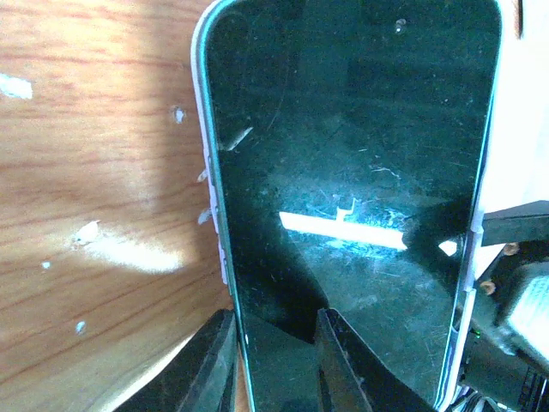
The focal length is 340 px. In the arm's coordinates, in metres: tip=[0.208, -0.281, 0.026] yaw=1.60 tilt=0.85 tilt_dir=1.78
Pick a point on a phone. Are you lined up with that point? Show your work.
Phone: pixel (344, 112)
Where the gripper would land if it went straight down: (269, 326)
Error right in the picture ≈ 0.017 m
Error up in the picture ≈ 0.060 m
Picture right, in the arm's axes = (cos(yaw), sin(yaw)) = (cos(1.60), sin(1.60)) = (-0.029, 1.000)
Picture up, in the arm's axes = (-sin(yaw), cos(yaw)) = (-1.000, -0.029)
Move = error right × picture right + error up × picture up = 0.017 × (-0.029, 1.000) + 0.060 × (-1.000, -0.029) = (-0.060, 0.015) m
New position = tip + move = (0.208, -0.281) + (-0.060, 0.015) = (0.148, -0.266) m
Length of the move = √((-0.060)² + 0.015²) = 0.062 m
Lined up (within 0.02 m)? 0.062 ≥ 0.02, so no
